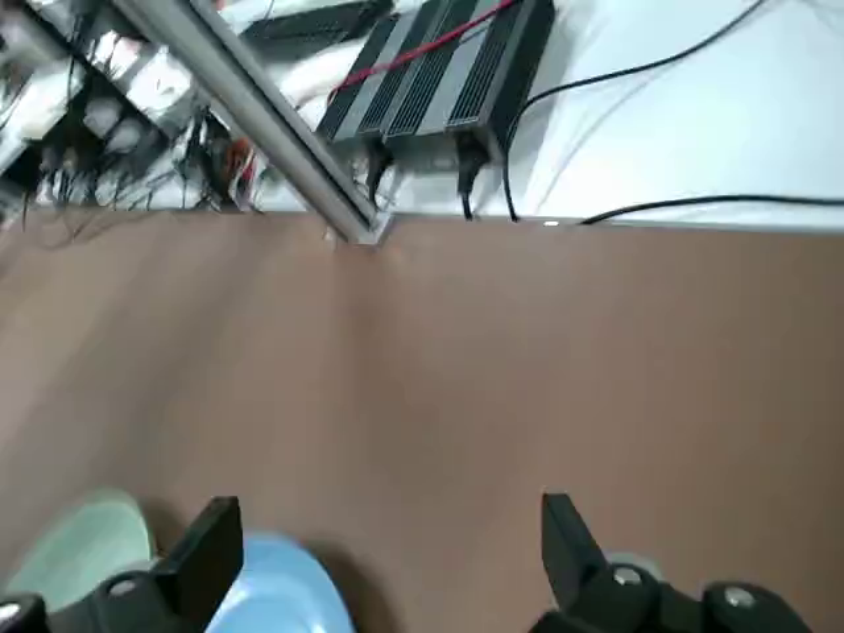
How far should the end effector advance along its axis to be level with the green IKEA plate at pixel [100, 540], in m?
0.281 meters.

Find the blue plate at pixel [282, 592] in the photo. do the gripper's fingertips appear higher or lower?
Higher.

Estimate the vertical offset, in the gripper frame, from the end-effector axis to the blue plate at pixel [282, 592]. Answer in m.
Down 0.154 meters.

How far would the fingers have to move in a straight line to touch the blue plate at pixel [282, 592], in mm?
248 millimeters.

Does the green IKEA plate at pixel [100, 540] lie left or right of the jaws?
Left.

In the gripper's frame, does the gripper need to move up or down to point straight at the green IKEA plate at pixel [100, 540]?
Down.

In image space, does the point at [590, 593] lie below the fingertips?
Yes.

